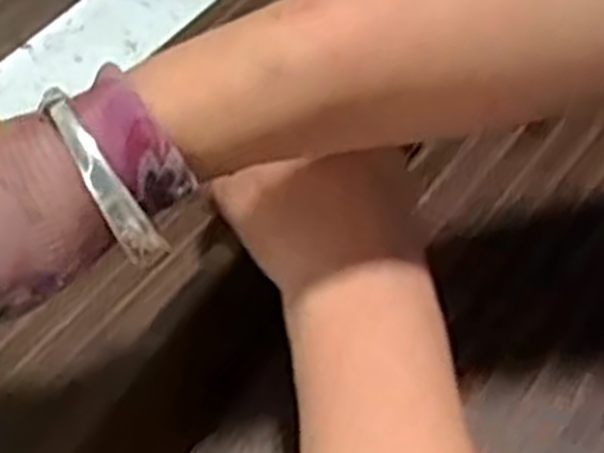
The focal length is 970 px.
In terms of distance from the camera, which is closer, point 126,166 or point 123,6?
point 126,166

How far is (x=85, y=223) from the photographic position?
27.3 centimetres

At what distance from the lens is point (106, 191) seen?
0.273 metres

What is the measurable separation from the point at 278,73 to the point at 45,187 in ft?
0.245

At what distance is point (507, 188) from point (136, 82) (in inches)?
10.18

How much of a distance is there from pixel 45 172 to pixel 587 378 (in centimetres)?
26.9

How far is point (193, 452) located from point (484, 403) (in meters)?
0.126

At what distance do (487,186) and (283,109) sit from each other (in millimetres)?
228

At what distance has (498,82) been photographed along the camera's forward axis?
0.999 ft

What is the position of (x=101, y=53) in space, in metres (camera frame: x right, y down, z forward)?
(-0.134, -0.116, 0.634)

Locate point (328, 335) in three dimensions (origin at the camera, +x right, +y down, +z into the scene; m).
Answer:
(0.008, 0.037, 0.340)

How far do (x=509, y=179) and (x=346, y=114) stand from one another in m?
0.211

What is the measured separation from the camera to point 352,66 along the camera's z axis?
28.7 centimetres

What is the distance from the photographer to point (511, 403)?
43.6 centimetres

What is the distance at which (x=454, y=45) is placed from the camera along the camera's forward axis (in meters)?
0.290

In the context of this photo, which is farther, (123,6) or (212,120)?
(123,6)

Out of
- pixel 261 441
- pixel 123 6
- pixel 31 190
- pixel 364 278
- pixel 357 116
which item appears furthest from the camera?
pixel 123 6

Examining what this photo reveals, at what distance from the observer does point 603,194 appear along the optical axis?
50.9cm

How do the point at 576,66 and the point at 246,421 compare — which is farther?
the point at 246,421

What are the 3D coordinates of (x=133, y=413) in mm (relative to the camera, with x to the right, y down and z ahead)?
(-72, 79, 414)

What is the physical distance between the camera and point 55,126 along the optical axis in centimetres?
27.4

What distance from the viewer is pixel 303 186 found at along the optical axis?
376 mm

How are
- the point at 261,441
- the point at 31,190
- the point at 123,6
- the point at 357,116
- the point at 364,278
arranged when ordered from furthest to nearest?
the point at 123,6, the point at 261,441, the point at 364,278, the point at 357,116, the point at 31,190
